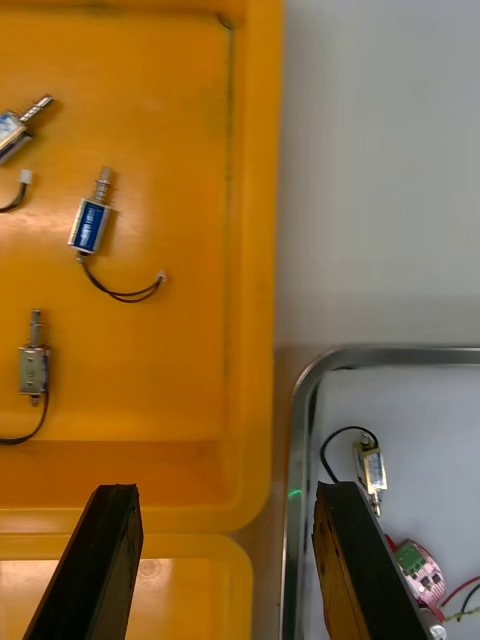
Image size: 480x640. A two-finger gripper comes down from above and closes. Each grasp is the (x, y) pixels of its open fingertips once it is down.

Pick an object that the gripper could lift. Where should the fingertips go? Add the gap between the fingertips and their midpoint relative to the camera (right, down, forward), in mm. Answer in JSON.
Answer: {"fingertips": [[69, 201], [128, 222]], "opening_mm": 37, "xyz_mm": [-80, -60, 239]}

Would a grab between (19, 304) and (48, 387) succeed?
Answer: No

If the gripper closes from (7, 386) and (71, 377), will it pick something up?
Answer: Yes

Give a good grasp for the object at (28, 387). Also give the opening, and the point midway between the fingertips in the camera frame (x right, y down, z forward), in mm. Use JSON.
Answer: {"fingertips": [[7, 358], [67, 359]], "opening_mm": 38, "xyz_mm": [-123, 31, 249]}

